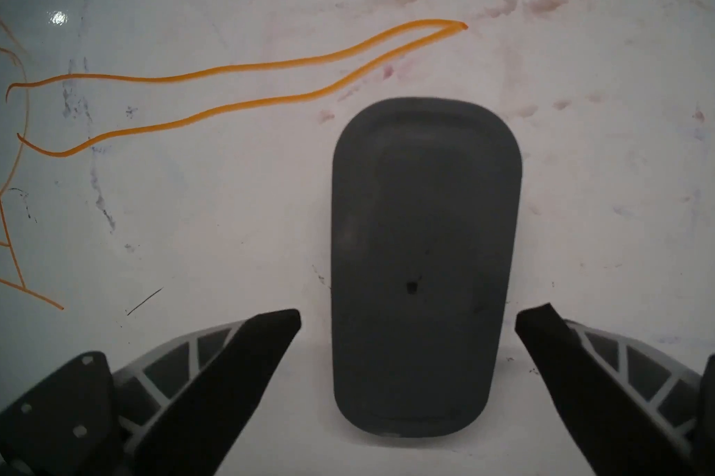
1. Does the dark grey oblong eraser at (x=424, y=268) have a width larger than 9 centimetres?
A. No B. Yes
A
